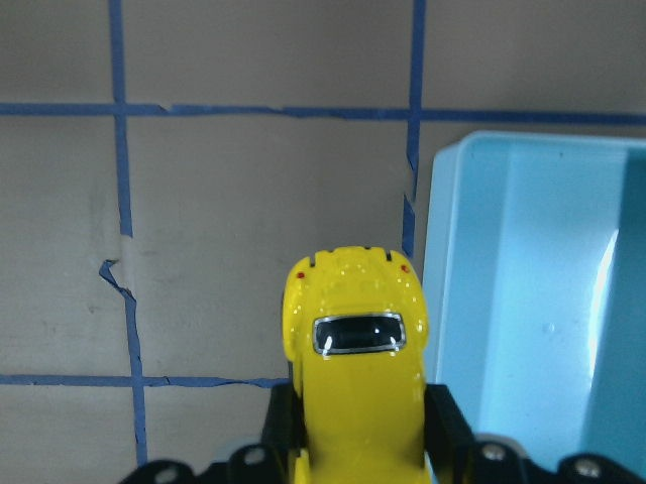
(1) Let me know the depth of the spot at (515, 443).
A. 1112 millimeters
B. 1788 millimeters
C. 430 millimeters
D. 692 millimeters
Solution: C. 430 millimeters
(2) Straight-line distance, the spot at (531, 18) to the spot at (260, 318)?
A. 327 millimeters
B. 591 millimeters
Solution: A. 327 millimeters
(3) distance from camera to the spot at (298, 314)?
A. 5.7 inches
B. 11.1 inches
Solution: A. 5.7 inches
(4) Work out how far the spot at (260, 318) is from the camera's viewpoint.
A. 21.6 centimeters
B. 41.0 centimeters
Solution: B. 41.0 centimeters
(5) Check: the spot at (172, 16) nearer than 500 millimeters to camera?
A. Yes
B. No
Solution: A. Yes
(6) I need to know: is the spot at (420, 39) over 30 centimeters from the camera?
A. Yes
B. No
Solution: A. Yes
